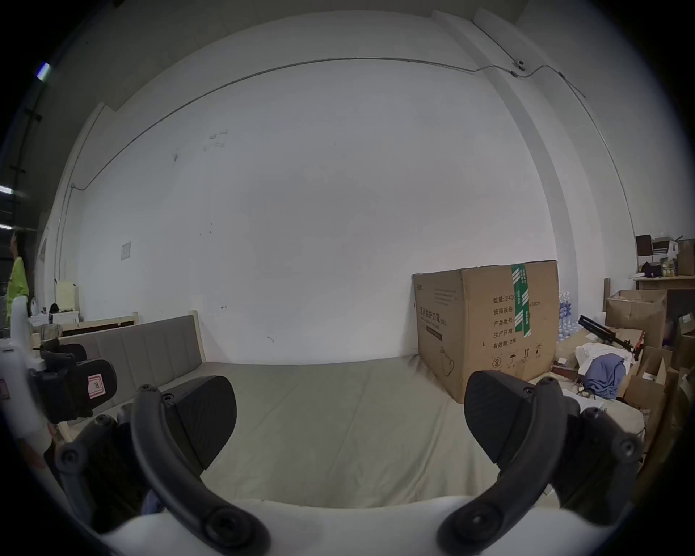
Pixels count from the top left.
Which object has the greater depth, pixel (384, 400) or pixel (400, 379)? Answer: pixel (400, 379)
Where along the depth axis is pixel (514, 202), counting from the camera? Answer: 46.9 in
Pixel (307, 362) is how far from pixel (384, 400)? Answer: 25.3 in
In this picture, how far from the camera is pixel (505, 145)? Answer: 47.0 in
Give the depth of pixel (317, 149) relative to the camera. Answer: 49.7 in
